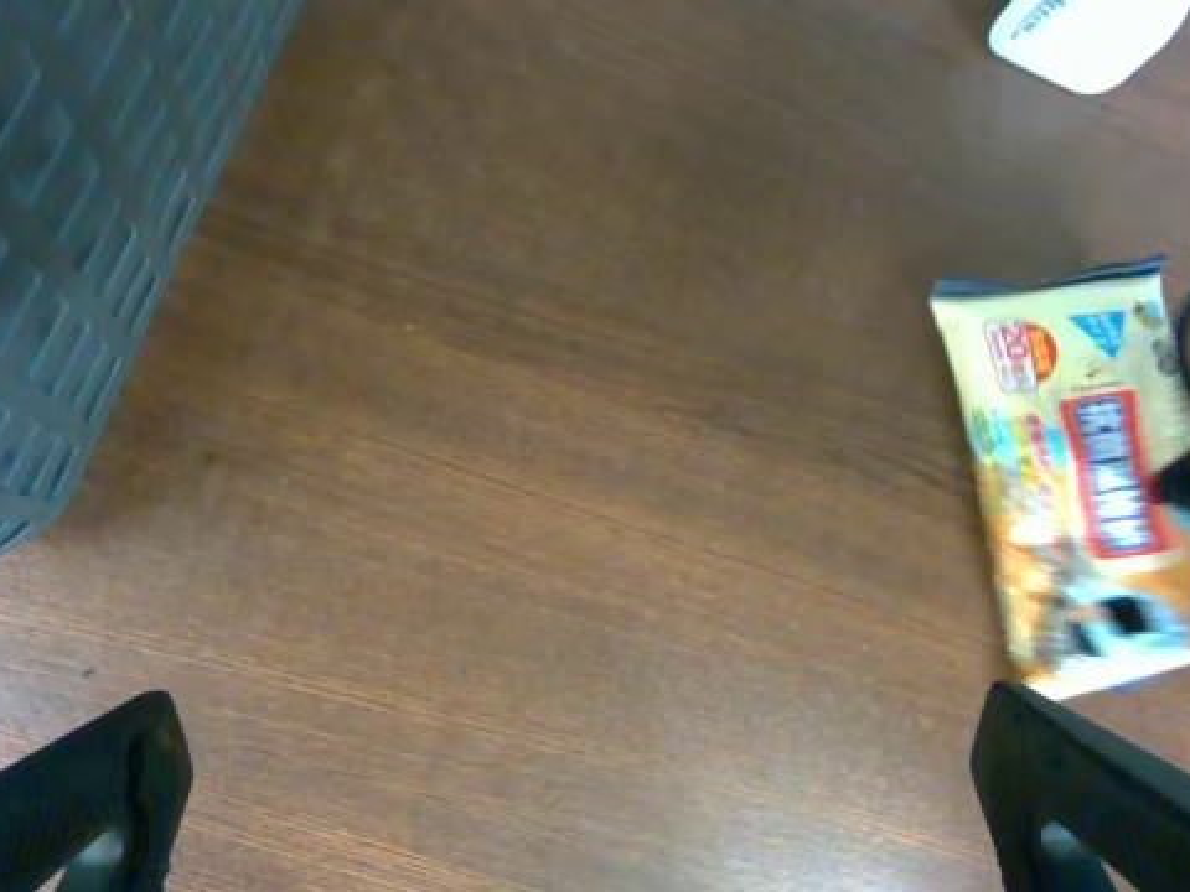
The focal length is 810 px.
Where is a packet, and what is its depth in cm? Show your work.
Location: (1126, 603)
Opposite edges: (1072, 276), (1163, 670)
Apparent span = √((1163 − 1072)² + (670 − 276)²) = 404 px
Physical span ≈ 20.7 cm
Depth = focal length × physical span ÷ apparent span = 810 × 20.7 ÷ 404 = 41.5 cm
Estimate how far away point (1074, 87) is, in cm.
49.1
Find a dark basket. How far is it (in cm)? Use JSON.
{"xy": [16, 125], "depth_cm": 18.6}
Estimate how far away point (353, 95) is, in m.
0.398
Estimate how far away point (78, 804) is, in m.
0.075
